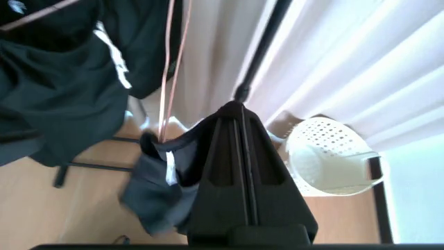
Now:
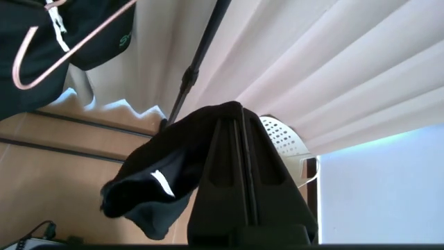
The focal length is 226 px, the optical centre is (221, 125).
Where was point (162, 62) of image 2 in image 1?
[207, 78]
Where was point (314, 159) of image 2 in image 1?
[377, 158]
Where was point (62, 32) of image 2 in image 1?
[125, 73]
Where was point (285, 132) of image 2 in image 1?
[340, 131]
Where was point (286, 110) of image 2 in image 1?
[339, 108]
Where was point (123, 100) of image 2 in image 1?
[173, 117]
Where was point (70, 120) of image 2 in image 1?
[129, 141]
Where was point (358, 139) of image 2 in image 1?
[432, 132]
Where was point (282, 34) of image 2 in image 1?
[330, 34]
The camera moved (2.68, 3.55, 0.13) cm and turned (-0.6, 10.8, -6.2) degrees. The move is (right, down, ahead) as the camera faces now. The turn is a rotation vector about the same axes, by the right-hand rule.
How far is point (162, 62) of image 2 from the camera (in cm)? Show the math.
Same point in image 1: (207, 78)
Lens distortion: small
Without the rotation = (207, 78) rotated by (0.6, -10.8, 6.2) degrees = (169, 71)
Parallax in y = 71 - 62 = 9 px, too small to triangulate
Depth by eye ≈ 90.2 cm
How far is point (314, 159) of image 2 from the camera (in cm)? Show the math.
Same point in image 1: (377, 158)
Lens distortion: small
Without the rotation = (377, 158) rotated by (0.6, -10.8, 6.2) degrees = (317, 165)
Parallax in y = 165 - 159 = 6 px, too small to triangulate
Depth by eye ≈ 151.6 cm
